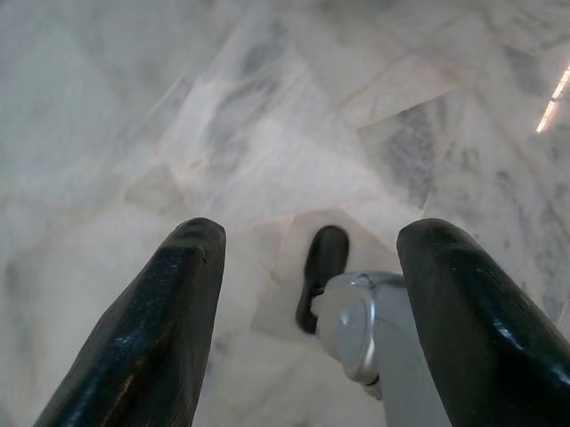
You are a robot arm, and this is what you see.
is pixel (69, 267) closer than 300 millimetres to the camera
No
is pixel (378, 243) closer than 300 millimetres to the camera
No
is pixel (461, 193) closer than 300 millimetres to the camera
No
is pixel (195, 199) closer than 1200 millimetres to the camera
Yes
